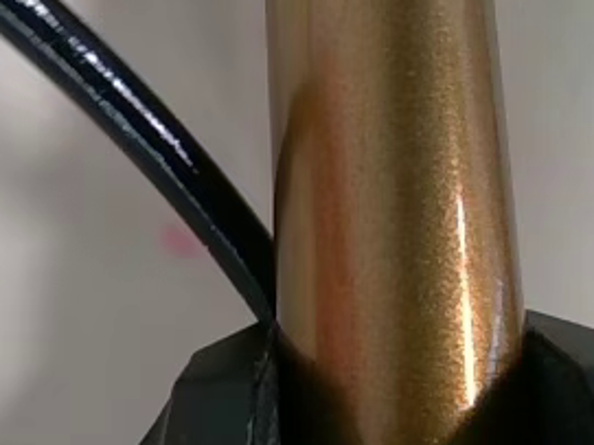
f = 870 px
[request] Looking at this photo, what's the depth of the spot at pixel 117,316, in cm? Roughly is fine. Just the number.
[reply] 11
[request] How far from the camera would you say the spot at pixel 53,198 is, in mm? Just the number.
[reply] 118
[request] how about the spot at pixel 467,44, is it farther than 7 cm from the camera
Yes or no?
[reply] yes
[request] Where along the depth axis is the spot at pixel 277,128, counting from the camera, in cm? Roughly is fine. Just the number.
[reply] 9
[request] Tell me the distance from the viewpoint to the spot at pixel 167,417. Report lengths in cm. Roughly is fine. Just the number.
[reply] 7
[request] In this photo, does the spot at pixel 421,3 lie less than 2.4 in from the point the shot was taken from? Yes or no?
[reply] no
